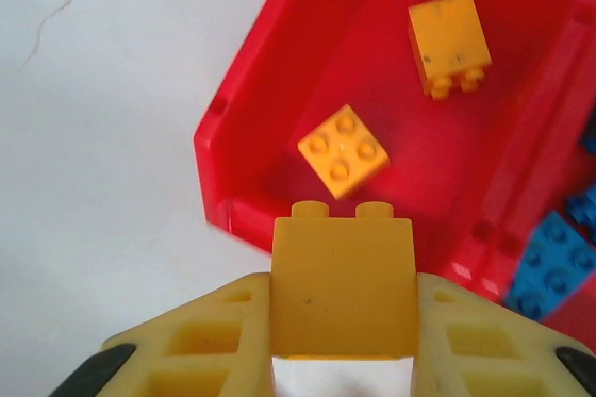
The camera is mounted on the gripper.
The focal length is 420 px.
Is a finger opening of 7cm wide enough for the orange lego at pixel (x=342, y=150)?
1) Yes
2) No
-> 1
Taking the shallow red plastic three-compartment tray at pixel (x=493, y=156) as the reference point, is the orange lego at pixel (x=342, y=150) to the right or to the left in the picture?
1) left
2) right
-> 1
